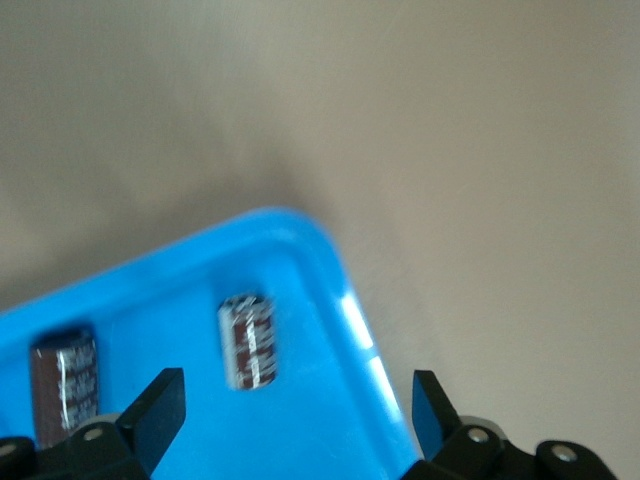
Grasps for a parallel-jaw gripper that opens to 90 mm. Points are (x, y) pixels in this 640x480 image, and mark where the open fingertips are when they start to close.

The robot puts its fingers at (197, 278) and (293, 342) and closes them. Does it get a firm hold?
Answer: No

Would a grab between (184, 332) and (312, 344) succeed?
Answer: Yes

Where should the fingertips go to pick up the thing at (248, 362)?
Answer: [[206, 340], [292, 331]]

